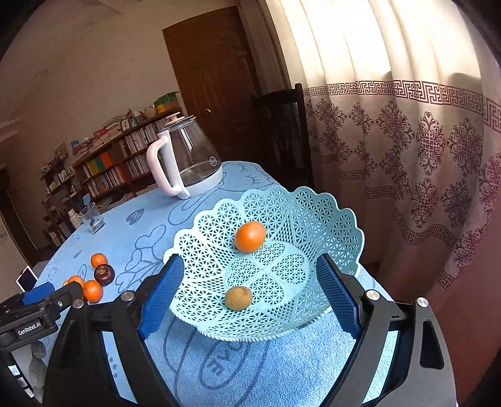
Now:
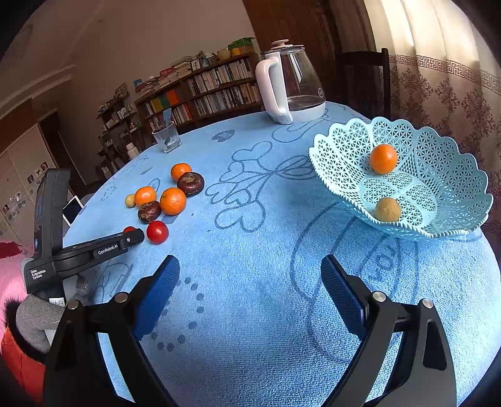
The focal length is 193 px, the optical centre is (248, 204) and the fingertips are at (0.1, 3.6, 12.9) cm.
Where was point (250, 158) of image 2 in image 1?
[147, 246]
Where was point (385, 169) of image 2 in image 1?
[252, 247]
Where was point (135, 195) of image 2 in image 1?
[69, 283]
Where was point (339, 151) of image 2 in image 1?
[206, 238]
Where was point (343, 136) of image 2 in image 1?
[211, 222]
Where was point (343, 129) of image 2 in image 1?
[211, 214]
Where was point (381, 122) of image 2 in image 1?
[252, 194]
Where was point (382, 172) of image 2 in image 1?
[250, 250]
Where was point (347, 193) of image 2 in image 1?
[208, 282]
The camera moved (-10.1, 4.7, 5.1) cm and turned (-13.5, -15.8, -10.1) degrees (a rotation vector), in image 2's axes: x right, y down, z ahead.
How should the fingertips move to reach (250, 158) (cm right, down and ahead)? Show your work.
In image 1: (147, 246)
Lens distortion: too large to triangulate
Estimated depth ≈ 31.9 cm
Right of the camera ≈ 0.4 cm
Down from the camera ≈ -7.8 cm
From the fingertips = (right, down, depth) − fingertips = (0.4, -7.8, 31.9) − (0.1, 3.6, 12.9) = (0.3, -11.4, 19.0) cm
Is that point where the fingertips would close? no
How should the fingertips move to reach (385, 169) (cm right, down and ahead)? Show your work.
In image 1: (252, 247)
Lens distortion: too large to triangulate
Estimated depth ≈ 18.4 cm
Right of the camera ≈ 16.3 cm
Down from the camera ≈ -4.2 cm
From the fingertips = (right, down, depth) − fingertips = (16.3, -4.2, 18.4) − (0.1, 3.6, 12.9) = (16.2, -7.8, 5.5) cm
Is that point where the fingertips would close? no
